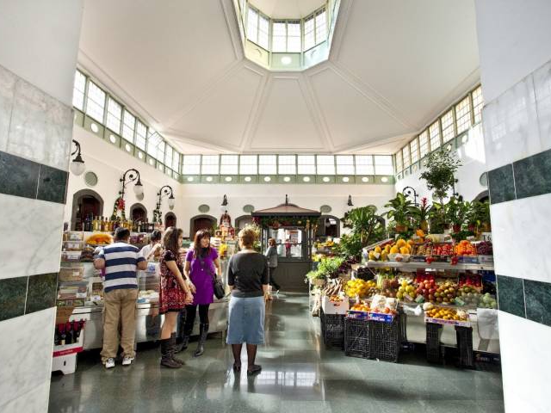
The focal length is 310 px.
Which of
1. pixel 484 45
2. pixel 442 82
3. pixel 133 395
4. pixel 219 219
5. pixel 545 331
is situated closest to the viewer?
pixel 545 331

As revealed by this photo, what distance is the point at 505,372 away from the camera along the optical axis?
130 centimetres

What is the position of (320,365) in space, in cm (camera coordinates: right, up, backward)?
(53, -187, -359)

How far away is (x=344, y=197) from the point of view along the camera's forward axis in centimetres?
1536

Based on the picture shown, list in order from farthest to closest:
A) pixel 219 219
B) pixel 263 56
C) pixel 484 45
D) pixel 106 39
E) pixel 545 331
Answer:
1. pixel 219 219
2. pixel 263 56
3. pixel 106 39
4. pixel 484 45
5. pixel 545 331

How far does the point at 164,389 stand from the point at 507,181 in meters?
3.28

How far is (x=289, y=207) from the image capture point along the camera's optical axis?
1003cm

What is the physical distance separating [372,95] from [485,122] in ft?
35.8

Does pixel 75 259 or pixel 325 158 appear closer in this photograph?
pixel 75 259

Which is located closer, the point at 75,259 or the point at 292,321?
the point at 75,259

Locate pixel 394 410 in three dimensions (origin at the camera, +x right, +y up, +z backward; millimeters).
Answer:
(1018, -1744, -2580)

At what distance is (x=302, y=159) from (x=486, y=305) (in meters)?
13.0

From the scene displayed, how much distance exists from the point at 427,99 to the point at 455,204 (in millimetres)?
7643

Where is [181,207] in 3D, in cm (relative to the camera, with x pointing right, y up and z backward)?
(-473, -6, -1560)

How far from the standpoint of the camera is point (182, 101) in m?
11.5

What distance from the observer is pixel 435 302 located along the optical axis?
3.89m

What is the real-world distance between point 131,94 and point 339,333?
1000 cm

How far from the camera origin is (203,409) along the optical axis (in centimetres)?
263

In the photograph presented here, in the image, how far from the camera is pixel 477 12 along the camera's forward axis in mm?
1516

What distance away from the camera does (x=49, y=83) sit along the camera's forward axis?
1.39 meters

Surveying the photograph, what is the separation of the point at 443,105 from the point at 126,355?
38.5 ft

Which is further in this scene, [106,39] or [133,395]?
[106,39]

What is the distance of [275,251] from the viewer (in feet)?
28.0
